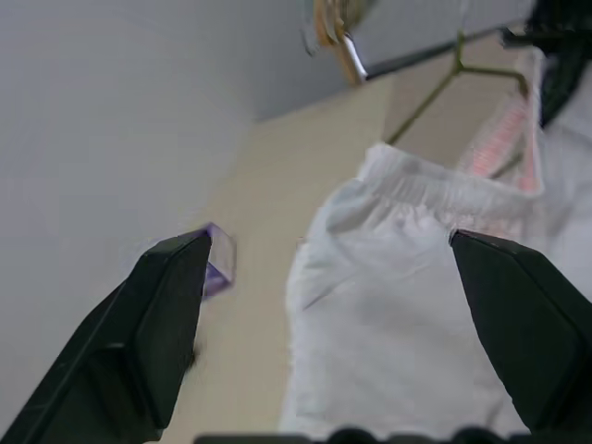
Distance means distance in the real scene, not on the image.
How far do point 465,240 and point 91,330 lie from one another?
0.295ft

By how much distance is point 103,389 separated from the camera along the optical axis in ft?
0.20

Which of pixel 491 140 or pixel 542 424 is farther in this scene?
pixel 491 140

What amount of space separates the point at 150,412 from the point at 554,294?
7.9cm

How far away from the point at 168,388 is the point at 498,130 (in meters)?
0.50

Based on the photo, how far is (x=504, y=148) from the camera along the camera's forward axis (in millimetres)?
428

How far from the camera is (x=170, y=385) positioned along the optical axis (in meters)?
0.07

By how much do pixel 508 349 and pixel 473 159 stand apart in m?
0.42

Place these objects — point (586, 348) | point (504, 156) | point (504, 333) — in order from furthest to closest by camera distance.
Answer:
point (504, 156) > point (504, 333) > point (586, 348)

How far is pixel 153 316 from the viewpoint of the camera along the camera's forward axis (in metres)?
0.07

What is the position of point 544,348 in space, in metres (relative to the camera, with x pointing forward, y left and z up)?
(0.068, -0.047, -0.023)

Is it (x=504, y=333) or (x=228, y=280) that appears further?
(x=228, y=280)

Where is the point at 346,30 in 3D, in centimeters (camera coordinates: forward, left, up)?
(67.7, -9.4, 36.1)

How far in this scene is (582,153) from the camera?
0.35m

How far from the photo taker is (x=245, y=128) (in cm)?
90.6

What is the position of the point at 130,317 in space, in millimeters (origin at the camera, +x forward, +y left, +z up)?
(62, 28, -16)

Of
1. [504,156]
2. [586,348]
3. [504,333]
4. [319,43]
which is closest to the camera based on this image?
[586,348]

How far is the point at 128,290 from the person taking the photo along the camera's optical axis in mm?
68

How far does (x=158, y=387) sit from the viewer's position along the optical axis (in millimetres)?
67

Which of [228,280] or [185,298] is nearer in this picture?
[185,298]

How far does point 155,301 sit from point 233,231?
0.55m

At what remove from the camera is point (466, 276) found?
0.320 feet
